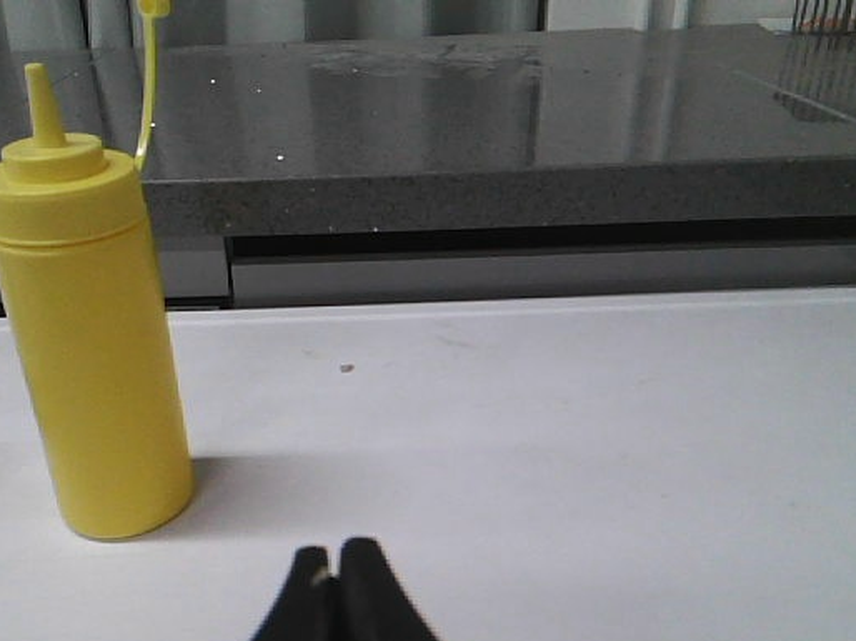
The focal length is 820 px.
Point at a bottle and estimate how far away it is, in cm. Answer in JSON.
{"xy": [69, 237], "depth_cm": 30.4}
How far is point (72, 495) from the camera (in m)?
0.367
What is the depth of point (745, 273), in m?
0.588
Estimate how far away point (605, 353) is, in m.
0.511
